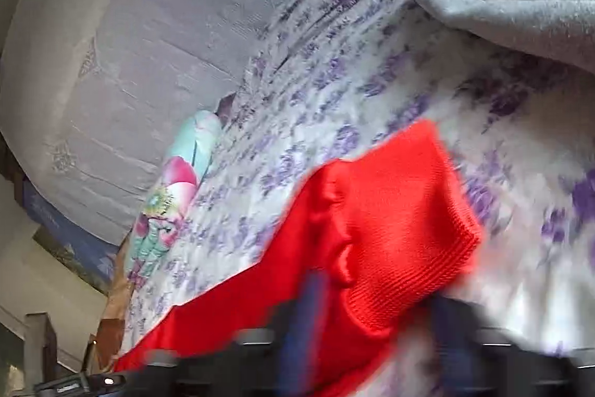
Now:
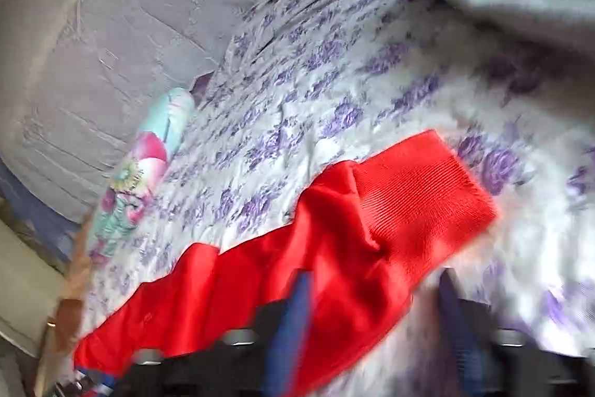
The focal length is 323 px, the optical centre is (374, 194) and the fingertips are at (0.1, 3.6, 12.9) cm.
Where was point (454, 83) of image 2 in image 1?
[439, 104]
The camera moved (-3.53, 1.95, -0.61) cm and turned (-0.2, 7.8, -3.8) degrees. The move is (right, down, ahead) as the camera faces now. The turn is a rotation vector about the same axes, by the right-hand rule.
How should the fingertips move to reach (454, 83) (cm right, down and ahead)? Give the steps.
In image 1: (439, 104)
Lens distortion: small
Corrected for the turn = (439, 104) rotated by (0.2, -7.8, 3.8) degrees = (400, 107)
Shift in x = 400 - 454 = -54 px
Pixels from centre = 400 - 374 = 26 px
Depth = (focal length * move right - pixels from centre * move ahead) / shift = (323 * (-3.53) - 26 * (-0.61)) / (-54) = (-1140.19 - (-15.86)) / (-54) = -1124.33 / (-54) = 20.8 cm
Right of the camera ~ 5.4 cm
Down from the camera ~ -7.5 cm
From the fingertips = (right, down, depth) - fingertips = (5.4, -7.5, 20.8) - (0.1, 3.6, 12.9) = (5.3, -11.1, 7.9) cm
Would closing now pinch that exact spot? no
